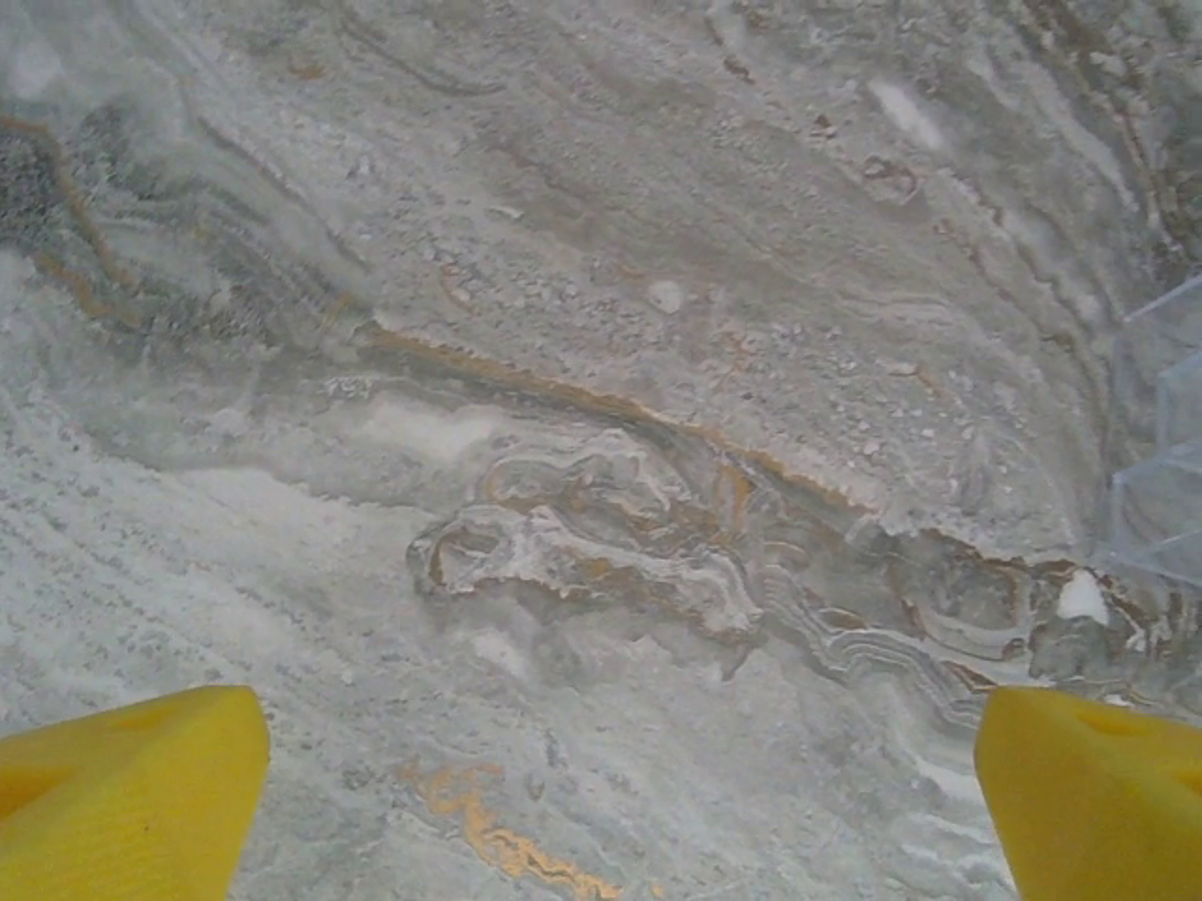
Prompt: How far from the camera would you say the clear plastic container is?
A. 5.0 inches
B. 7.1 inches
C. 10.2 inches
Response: C.

